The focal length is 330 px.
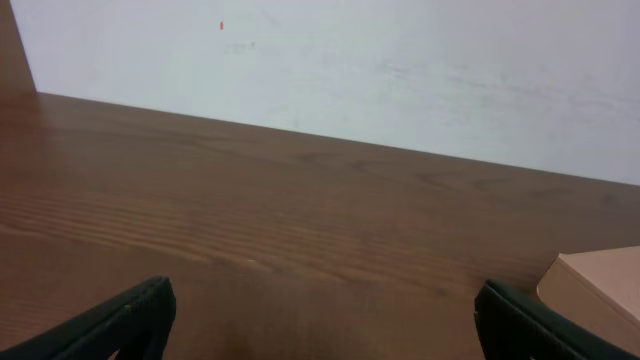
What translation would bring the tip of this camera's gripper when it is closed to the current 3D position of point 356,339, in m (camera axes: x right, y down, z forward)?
(0.029, 0.099, 0.175)

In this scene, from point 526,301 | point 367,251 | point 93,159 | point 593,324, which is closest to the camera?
point 526,301

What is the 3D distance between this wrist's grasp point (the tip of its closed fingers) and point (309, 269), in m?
0.241

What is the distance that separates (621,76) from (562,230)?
10.99 inches

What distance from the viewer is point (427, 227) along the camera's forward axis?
419mm

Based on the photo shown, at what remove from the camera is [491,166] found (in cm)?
61.4

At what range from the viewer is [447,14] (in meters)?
0.484

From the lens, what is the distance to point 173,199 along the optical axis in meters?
0.391

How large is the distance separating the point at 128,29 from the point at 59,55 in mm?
145

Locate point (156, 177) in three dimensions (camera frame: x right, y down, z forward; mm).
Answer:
(-219, -4, 424)

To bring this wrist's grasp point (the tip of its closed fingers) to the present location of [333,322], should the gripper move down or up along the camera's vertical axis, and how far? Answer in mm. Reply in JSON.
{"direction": "down", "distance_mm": 89}

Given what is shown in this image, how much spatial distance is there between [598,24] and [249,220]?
58.0 cm

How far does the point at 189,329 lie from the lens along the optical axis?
0.256m

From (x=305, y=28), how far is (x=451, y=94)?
0.264m

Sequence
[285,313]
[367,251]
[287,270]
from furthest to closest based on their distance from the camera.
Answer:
[367,251]
[287,270]
[285,313]

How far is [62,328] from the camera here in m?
0.063

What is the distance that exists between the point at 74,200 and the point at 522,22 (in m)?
0.647

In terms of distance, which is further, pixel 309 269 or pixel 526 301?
pixel 309 269

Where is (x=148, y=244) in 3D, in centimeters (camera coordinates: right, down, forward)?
(-17.6, 6.4, 32.5)

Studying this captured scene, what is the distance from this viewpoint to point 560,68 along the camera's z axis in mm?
513

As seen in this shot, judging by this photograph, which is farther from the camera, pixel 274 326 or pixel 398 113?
pixel 398 113

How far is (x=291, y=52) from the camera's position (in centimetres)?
52.7

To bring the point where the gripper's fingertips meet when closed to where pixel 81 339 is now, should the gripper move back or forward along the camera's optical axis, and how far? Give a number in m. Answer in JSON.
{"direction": "back", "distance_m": 0.033}

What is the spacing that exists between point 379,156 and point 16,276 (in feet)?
1.592

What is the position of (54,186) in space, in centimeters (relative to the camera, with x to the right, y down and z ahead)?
(-31.8, 0.7, 38.0)

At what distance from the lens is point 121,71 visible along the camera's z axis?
56.4 centimetres

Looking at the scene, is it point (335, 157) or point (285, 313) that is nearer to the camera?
point (285, 313)
